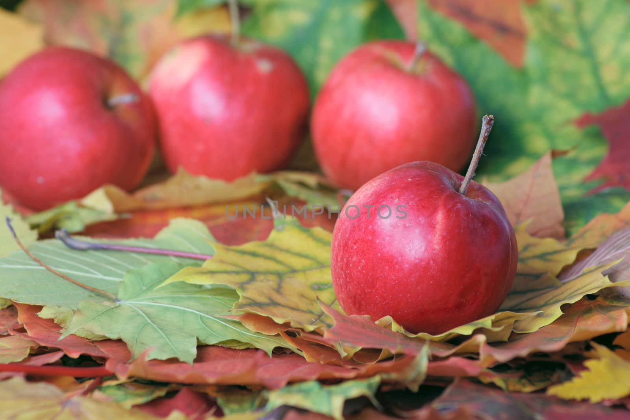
* **the blurred apple in background seen at <390, 113> distance from the green leaf with yellow spot seen at <275, 274>:** 12.9 centimetres
* **the spot at pixel <93, 285> distance from lens:** 33.5 centimetres
* **the blurred apple in background seen at <390, 113> camera depth:** 42.5 centimetres
* **measured distance the apple in foreground seen at <423, 250> to the maple leaf seen at <167, 316>:** 9.2 centimetres
* **measured depth of the green leaf with yellow spot seen at <275, 274>:** 32.7 centimetres
* **camera depth of the maple leaf seen at <167, 316>:** 31.5 centimetres
* **closer one (the spot at pixel <619, 117>, the spot at pixel <213, 349>):** the spot at pixel <213, 349>
* **lens-to-apple in foreground seen at <423, 250> distance:** 28.5 centimetres
